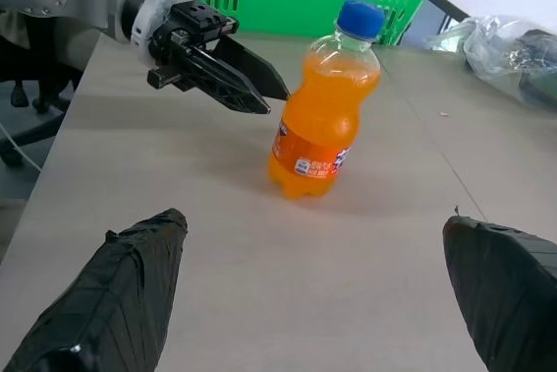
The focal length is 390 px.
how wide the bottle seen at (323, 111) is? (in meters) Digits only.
0.049
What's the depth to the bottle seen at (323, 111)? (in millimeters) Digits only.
270
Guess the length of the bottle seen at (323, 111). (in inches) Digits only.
6.1
